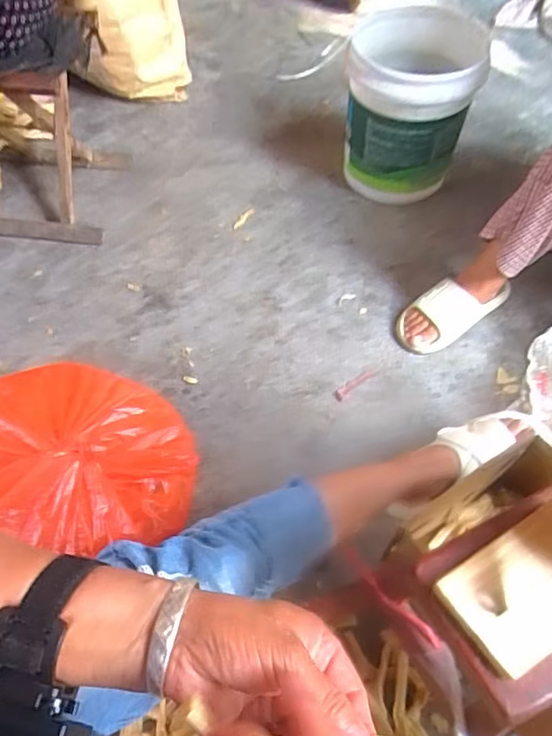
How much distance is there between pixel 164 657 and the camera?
0.245 metres

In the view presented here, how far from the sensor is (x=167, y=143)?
150.2 centimetres

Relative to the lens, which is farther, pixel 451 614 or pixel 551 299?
pixel 551 299

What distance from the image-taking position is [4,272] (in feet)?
3.976

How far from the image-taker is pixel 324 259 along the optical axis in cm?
122.5

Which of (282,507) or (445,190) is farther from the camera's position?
(445,190)

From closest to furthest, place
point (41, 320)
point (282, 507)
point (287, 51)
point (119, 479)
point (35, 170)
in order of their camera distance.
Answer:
point (282, 507), point (119, 479), point (41, 320), point (35, 170), point (287, 51)

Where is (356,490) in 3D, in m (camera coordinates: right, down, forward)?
(0.100, 0.159, 0.670)

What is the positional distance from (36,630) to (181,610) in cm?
7.1

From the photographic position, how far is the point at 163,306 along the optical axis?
1.134 metres

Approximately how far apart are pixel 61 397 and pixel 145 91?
105.0 centimetres

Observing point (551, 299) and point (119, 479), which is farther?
point (551, 299)

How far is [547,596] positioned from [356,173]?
111.6cm

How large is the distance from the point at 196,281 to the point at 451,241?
1.794ft

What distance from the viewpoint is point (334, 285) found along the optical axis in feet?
3.856

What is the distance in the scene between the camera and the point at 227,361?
104.9 centimetres

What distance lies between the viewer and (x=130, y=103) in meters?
1.613

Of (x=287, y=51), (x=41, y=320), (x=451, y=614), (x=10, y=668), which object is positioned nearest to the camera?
(x=10, y=668)

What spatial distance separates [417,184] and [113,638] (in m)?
1.249

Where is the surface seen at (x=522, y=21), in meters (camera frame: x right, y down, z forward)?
(0.784, -1.061, 2.014)

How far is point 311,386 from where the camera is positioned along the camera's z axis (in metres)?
1.006

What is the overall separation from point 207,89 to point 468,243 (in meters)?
0.883

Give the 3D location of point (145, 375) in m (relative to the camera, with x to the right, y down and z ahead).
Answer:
(-0.243, 0.026, 1.034)
